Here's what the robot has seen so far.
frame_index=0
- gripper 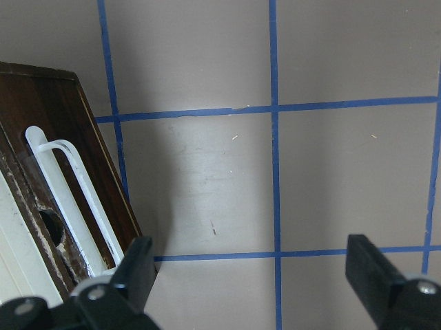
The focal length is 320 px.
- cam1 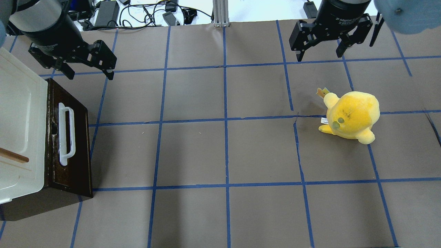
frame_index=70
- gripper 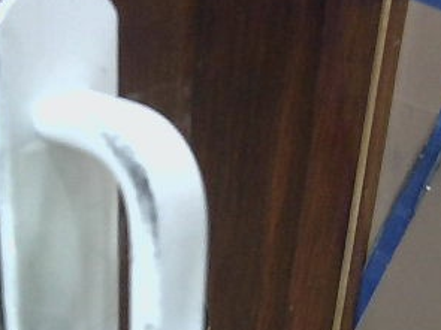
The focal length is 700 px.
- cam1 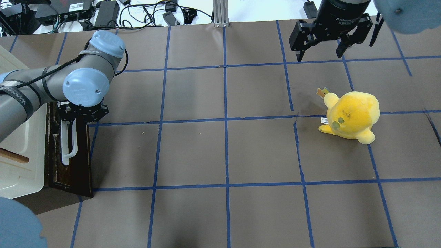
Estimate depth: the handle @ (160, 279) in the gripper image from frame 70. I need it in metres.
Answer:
Looks like 0.116 m.
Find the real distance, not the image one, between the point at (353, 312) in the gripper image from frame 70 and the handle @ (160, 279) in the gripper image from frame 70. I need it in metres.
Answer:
My estimate is 0.179 m.
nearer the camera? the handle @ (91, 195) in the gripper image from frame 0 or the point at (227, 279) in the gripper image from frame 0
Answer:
Should be the handle @ (91, 195) in the gripper image from frame 0.
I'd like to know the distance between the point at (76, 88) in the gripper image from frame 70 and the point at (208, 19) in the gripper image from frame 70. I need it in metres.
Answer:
approx 0.049 m
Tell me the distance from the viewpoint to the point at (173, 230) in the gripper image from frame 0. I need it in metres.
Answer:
Roughly 0.517 m.
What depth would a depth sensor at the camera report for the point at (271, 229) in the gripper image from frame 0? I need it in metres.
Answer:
Around 0.512 m.
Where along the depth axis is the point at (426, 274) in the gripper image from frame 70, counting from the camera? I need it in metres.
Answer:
Somewhere near 0.261 m.
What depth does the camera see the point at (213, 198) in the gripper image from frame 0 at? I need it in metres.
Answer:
Close to 0.503 m.
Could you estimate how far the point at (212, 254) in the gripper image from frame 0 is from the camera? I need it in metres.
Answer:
Close to 0.525 m.
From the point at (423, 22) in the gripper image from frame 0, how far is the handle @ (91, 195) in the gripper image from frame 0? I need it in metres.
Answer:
About 0.480 m.
